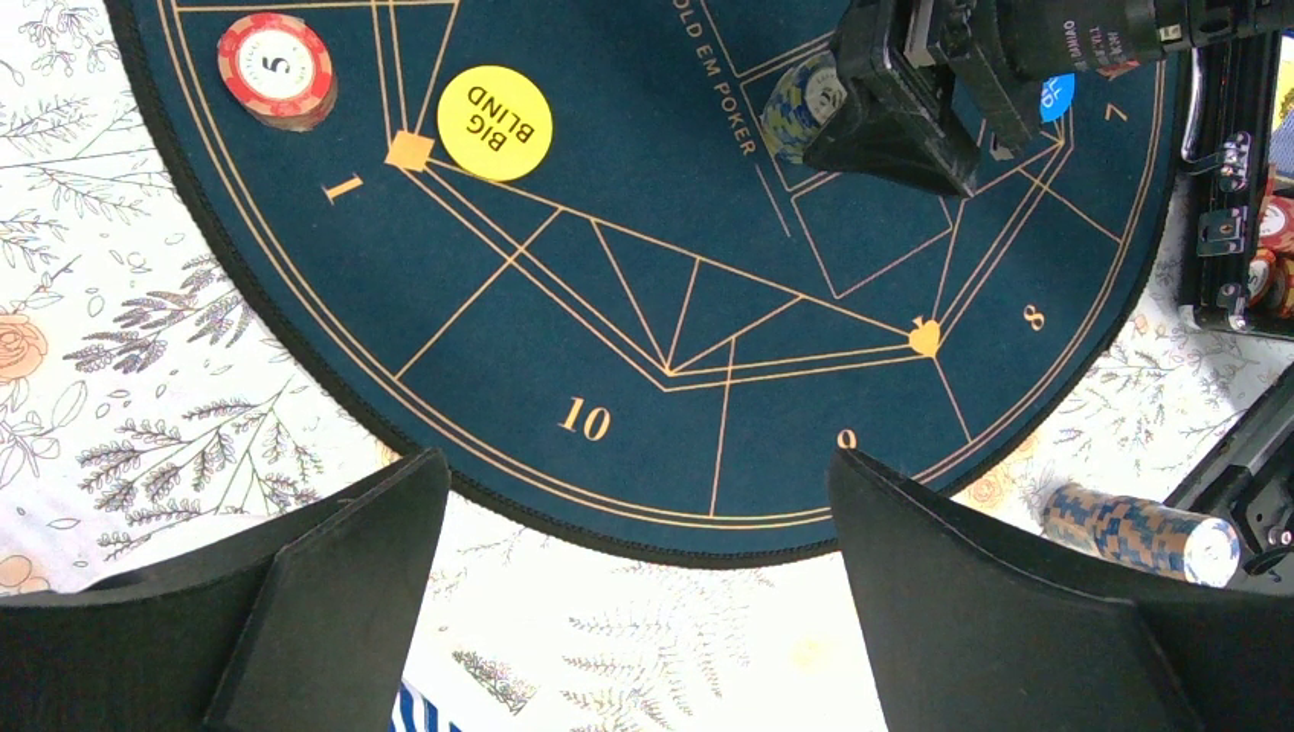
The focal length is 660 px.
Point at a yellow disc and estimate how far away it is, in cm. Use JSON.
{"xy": [492, 113], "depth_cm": 29.3}
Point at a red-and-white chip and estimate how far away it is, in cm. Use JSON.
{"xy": [272, 54], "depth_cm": 25.6}
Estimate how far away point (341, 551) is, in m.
0.096
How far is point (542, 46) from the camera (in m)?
0.303
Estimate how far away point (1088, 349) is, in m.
0.410
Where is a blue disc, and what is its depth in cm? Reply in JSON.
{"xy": [1058, 98], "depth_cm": 38.8}
